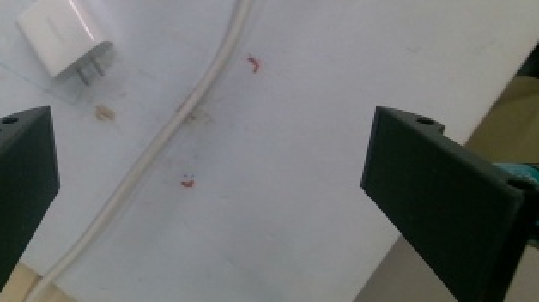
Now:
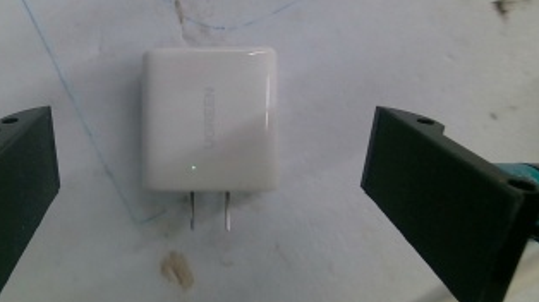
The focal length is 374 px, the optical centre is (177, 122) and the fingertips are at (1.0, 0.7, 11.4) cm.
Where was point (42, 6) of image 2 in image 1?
out of view
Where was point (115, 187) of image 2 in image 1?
[53, 94]
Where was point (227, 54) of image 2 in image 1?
out of view
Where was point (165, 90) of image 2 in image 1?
[32, 31]
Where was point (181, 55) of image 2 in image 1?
[30, 11]
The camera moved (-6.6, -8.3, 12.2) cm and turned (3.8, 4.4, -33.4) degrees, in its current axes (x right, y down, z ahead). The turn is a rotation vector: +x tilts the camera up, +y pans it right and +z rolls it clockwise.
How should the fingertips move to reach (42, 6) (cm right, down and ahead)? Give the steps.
In image 1: out of view, so can't triangulate
Depth ≈ 15.8 cm
Right of the camera = (x - centre x) * depth / focal length = (42 - 177) * 15.8 / 374 = -5.7 cm
Down from the camera = (y - centre y) * depth / focal length = (6 - 122) * 15.8 / 374 = -4.9 cm
Offset = (right, down, depth) - fingertips = (-5.7, -4.9, 15.8) - (1.0, 0.7, 11.4) = (-6.7, -5.6, 4.4) cm
Between the fingers? no
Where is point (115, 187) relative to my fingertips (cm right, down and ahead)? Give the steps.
In image 1: (53, 94)
Lens distortion: small
Without the rotation = (53, 94) rotated by (-3.8, -4.4, 33.4) degrees = (53, 44)
Parallax in y = 44 - 187 = -143 px
Pixels from centre = 44 - 122 = -78 px
Depth = (focal length * move down - pixels from centre * move ahead) / parallax = (374 * (-8.3) - (-78) * 12.2) / (-143) = (-3104.2 - (-951.6)) / (-143) = -2152.6 / (-143) = 15.1 cm
Right of the camera = (x - centre x) * depth / focal length = (115 - 177) * 15.1 / 374 = -2.5 cm
Down from the camera = (y - centre y) * depth / focal length = (187 - 122) * 15.1 / 374 = 2.6 cm
Offset = (right, down, depth) - fingertips = (-2.5, 2.6, 15.1) - (1.0, 0.7, 11.4) = (-3.5, 1.9, 3.7) cm
Between the fingers? no
